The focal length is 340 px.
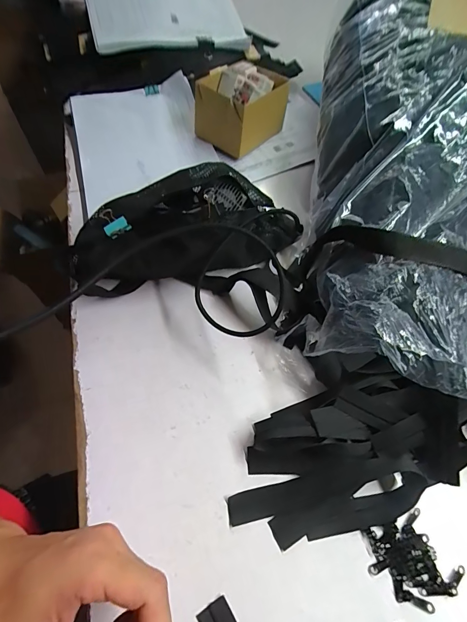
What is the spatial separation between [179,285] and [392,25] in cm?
44.7

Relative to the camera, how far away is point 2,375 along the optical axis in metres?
1.167

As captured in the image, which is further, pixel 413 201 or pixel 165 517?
pixel 413 201

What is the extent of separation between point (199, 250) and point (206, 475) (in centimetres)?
22.5

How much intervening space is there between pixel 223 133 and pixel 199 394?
0.424 meters

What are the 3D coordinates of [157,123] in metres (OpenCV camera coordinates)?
(-0.146, -0.361, 0.651)

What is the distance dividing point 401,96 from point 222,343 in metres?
0.354

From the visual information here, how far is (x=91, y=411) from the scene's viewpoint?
34.7 centimetres

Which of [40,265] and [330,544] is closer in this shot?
[330,544]

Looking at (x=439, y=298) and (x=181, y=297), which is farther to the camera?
(x=181, y=297)

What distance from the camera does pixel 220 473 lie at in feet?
1.055

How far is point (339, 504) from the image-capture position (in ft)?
1.001

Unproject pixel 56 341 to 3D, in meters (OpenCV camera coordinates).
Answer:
(-0.640, 0.109, 1.222)

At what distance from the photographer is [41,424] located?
45.47 inches

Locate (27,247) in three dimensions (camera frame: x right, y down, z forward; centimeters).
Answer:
(-60.7, -18.7, 99.7)

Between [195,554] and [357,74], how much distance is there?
1.917 feet

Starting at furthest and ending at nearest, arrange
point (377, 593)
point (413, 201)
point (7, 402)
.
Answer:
point (7, 402)
point (413, 201)
point (377, 593)

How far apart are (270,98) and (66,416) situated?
1.145 metres

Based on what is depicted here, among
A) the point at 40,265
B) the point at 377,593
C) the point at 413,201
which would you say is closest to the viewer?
the point at 377,593

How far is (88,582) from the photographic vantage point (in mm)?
184

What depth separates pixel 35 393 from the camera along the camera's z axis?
1.193m

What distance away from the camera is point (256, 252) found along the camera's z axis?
16.51 inches

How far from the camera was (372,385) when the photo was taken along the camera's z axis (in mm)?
336
